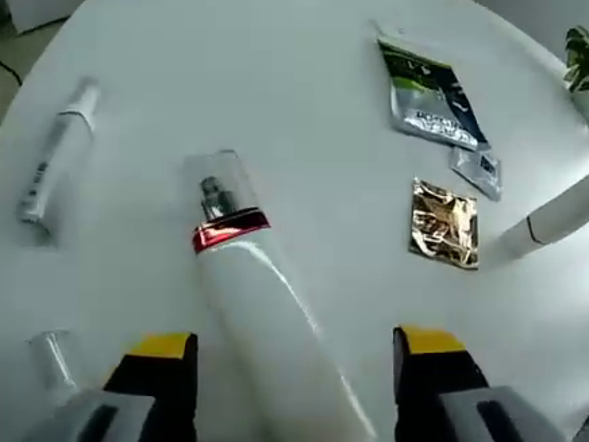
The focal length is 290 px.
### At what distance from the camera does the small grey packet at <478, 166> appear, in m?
0.228

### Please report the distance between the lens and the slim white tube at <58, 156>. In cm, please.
13.3

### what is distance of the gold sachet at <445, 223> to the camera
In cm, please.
19.4

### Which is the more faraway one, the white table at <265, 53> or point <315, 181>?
white table at <265, 53>

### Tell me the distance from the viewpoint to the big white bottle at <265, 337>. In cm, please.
11.4

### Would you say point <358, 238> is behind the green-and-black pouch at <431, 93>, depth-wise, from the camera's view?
no

